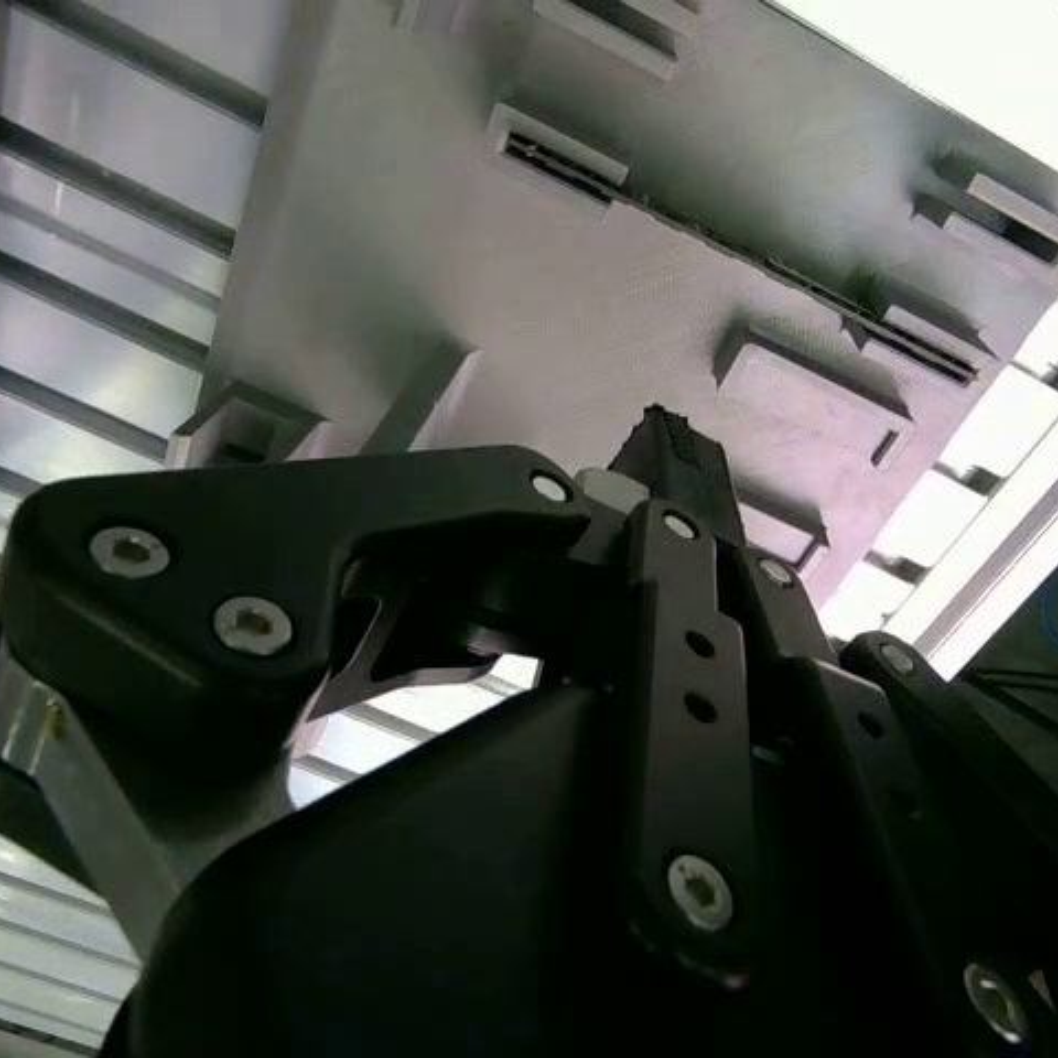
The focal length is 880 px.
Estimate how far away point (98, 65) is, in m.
0.235
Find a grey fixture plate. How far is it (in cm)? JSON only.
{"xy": [591, 192], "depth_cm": 21.5}
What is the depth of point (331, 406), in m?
0.276
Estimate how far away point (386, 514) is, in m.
0.097
